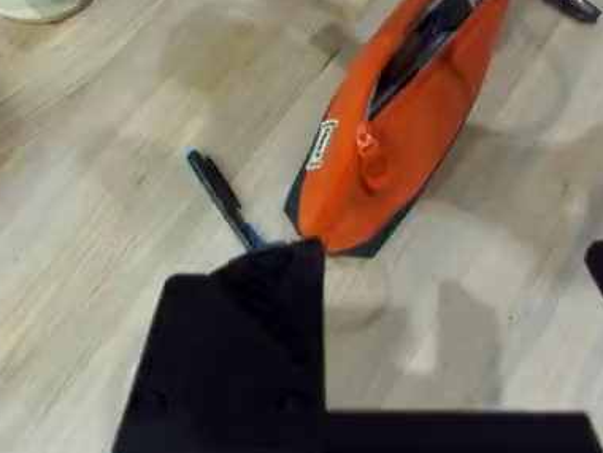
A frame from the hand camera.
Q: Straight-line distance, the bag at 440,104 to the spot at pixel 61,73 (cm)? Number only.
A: 29.1
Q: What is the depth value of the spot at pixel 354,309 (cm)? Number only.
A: 41.6
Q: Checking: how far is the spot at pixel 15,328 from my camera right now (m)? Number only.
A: 0.409
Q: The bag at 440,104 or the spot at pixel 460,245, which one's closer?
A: bag at 440,104
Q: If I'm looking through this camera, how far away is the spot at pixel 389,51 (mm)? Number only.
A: 351
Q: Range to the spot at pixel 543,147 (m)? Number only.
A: 0.449
